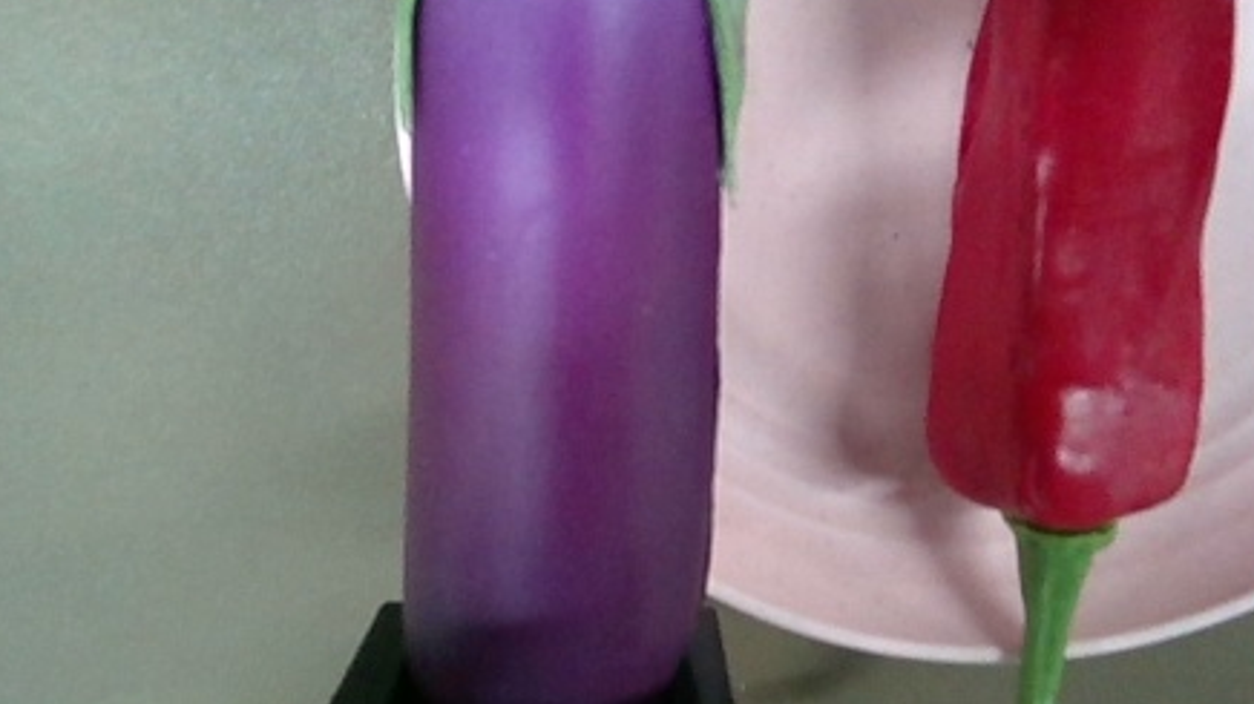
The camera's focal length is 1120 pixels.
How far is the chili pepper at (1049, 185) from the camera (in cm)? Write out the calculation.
True size: about 3.7 cm
Opposite edges: (960, 178), (1209, 200)
Size in the image = sqrt((1209 - 960)^2 + (200 - 178)^2) = 250 px
Depth = focal length * true size / size in the image = 1120 * 3.7 / 250 = 16.6 cm
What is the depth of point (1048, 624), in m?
0.180
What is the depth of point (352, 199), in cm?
21.1
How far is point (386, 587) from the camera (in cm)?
22.9
